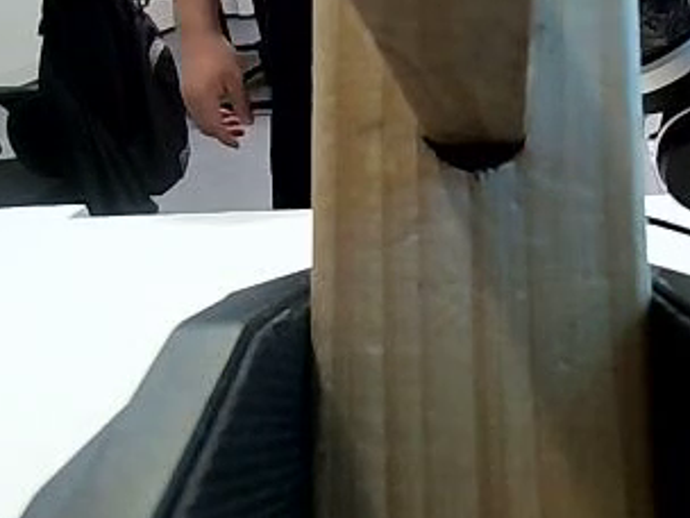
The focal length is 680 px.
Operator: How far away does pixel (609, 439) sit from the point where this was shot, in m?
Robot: 0.075
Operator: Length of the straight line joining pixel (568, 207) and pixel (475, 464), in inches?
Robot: 1.2
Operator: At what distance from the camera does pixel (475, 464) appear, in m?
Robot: 0.077
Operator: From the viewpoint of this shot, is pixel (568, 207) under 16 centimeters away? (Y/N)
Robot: Y
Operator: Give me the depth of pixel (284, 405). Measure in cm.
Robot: 7.9
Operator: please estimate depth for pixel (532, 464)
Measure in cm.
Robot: 7.6
